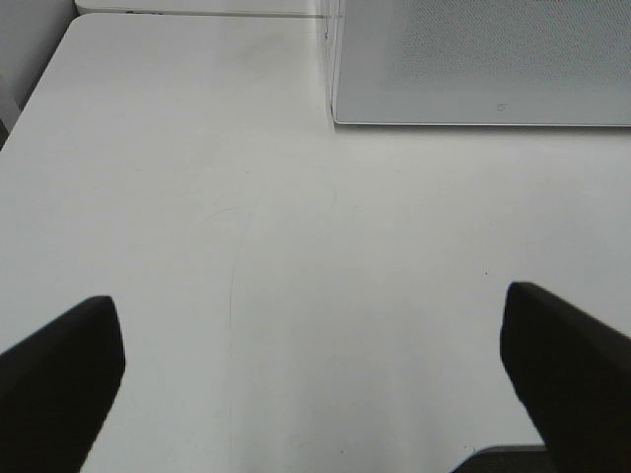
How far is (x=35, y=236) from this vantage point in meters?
0.441

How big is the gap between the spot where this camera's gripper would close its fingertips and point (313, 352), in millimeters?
266

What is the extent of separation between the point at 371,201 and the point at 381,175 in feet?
0.122

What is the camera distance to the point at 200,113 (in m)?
0.559

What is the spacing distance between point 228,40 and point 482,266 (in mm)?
447

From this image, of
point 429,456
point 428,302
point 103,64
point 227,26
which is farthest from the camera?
point 227,26

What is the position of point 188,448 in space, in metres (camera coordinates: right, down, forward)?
(-0.084, 0.157, 0.330)

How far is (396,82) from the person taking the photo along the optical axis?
49.9 cm

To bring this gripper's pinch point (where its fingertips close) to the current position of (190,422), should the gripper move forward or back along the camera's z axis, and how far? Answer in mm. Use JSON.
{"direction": "forward", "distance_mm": 221}

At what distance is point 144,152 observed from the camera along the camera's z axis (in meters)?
0.515

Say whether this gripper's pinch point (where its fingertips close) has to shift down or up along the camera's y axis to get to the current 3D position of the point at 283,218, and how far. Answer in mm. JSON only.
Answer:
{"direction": "up", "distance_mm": 29}

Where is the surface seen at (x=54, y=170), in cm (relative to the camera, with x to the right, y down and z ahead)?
(-26.1, -4.4, 49.5)

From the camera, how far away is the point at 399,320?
0.395 m

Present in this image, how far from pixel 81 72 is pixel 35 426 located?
23.99 inches

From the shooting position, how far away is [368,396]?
0.356m

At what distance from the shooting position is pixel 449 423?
34.5 centimetres

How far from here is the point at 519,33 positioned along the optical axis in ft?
1.513

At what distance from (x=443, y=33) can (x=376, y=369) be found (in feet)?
1.016

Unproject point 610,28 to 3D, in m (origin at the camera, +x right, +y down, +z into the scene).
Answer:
(0.277, -0.174, 0.458)

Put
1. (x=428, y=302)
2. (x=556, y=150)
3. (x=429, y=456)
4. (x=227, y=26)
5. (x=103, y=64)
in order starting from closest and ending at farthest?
1. (x=429, y=456)
2. (x=428, y=302)
3. (x=556, y=150)
4. (x=103, y=64)
5. (x=227, y=26)

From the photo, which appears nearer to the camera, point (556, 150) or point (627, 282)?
point (627, 282)

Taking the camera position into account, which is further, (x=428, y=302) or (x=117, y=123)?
(x=117, y=123)

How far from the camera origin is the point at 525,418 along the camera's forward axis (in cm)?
34.9

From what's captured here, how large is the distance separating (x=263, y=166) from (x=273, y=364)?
0.214m

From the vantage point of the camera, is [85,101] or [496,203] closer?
[496,203]

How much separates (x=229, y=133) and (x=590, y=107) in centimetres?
39.2

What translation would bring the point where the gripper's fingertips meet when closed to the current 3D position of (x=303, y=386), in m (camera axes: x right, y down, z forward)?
(-0.008, 0.095, 0.238)
